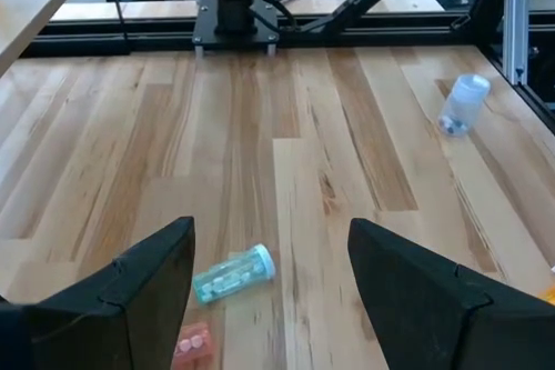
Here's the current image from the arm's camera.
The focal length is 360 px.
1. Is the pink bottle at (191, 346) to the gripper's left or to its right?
left
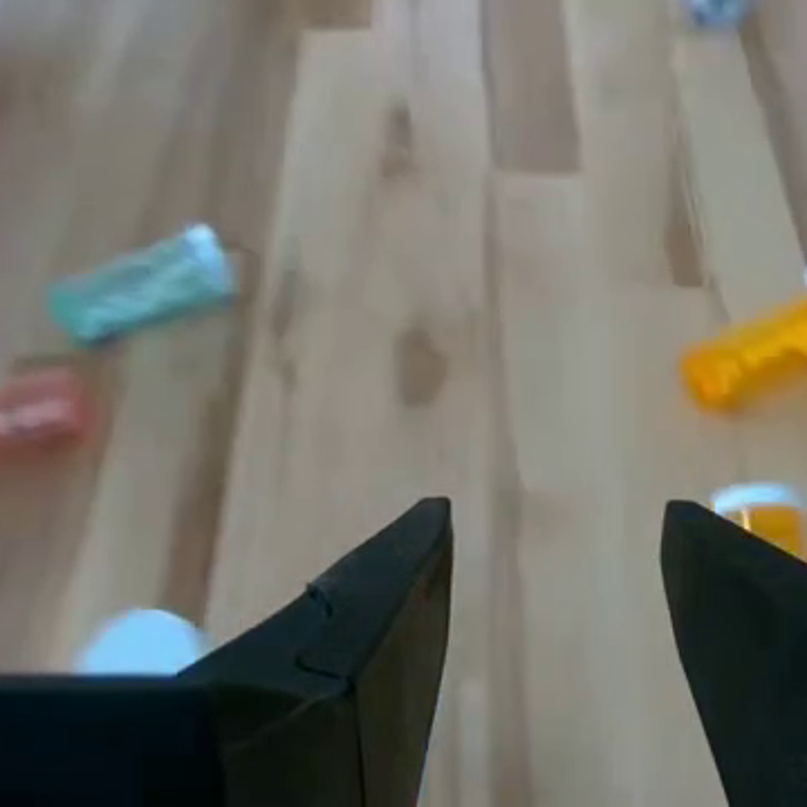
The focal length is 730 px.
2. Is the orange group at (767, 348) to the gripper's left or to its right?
right
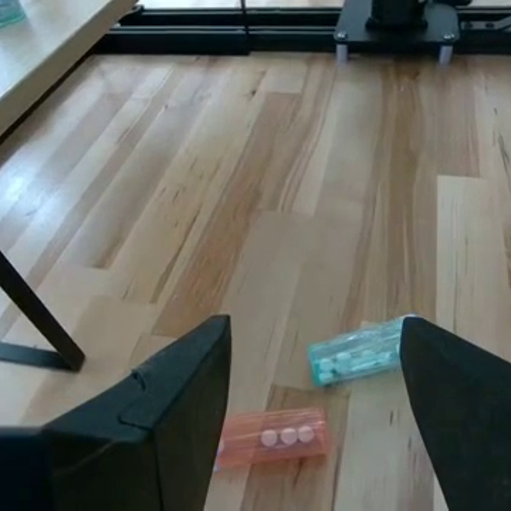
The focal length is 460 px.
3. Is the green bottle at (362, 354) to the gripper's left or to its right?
right
